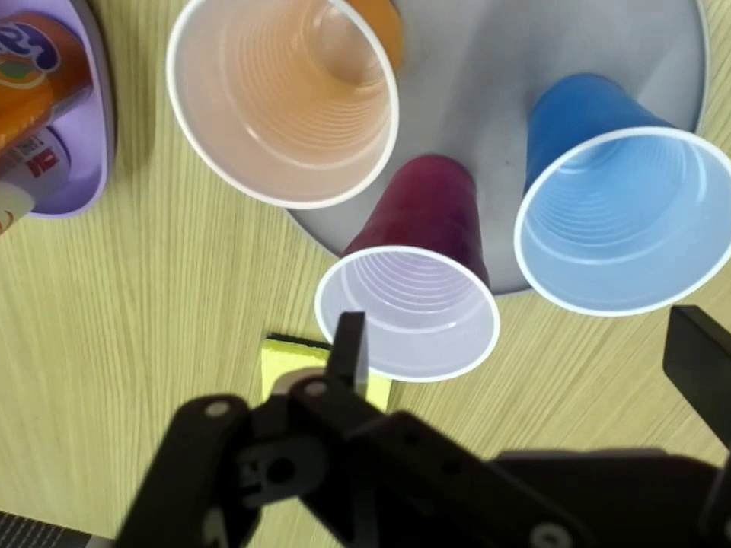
Give the depth of the purple cup seen at (427, 205) relative to the camera. (Unit: millimeters) Reply in plain English. It's roughly 282 mm from the lens.
Measure how far the surface at (527, 304) and the purple cup seen at (427, 205) are from each other. (Unit: millimeters) Reply in plain English. About 162 mm apart.
In this picture, how far from the camera is the surface at (659, 21)? (Unit: millimeters) Reply in plain English. Around 279 mm.
Compute the depth of the surface at (177, 56) in camera coordinates. (Unit: millimeters) Reply in plain English. Estimated at 224 mm.
i need the depth for the surface at (309, 71)
(Unit: millimeters) Reply in plain English. Approximately 312 mm.
Need depth of the surface at (156, 513) from the camera. (Unit: millimeters) Reply in plain English. I'd estimate 87 mm.
From where this photo was taken, how far away is the surface at (527, 304)? (Unit: millimeters) Reply in plain English. That's 405 mm.
How far does the camera sit from the surface at (314, 197)? (Unit: millimeters) Reply in plain English. About 251 mm from the camera.
